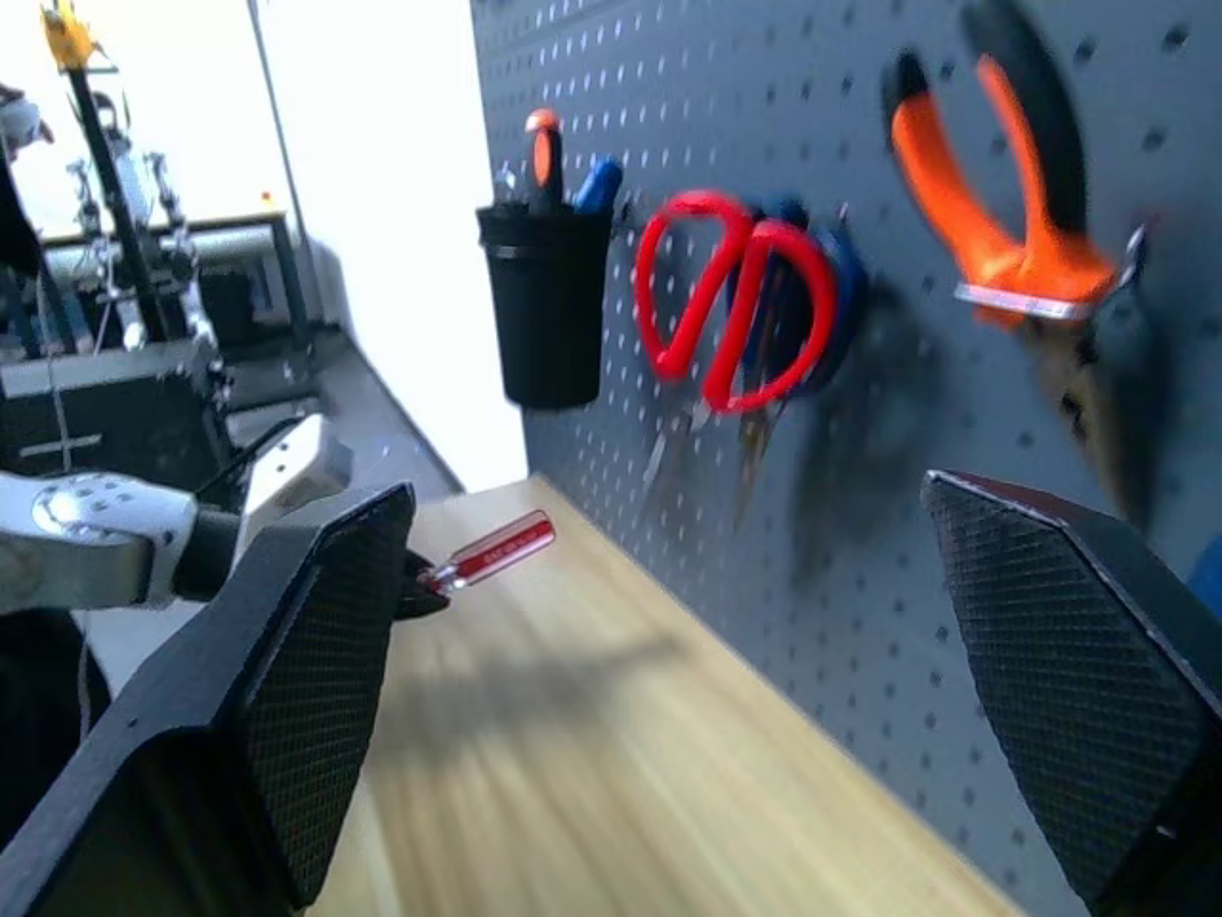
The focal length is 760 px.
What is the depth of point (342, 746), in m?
0.08
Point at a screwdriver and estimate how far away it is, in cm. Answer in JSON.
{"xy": [545, 176], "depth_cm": 43.3}
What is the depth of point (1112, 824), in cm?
6.8
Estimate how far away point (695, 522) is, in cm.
49.8
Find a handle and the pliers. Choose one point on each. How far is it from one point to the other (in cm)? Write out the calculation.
Handle: at (778, 237), depth ≈ 29.9 cm
Pliers: at (1051, 287), depth ≈ 20.3 cm
Offset across the image ≈ 6.6 cm
Depth offset = 29.9 - 20.3 = 9.6 cm
Distance = sqrt(offset across the image^2 + depth offset^2) = sqrt(6.6^2 + 9.6^2) = 11.6 cm
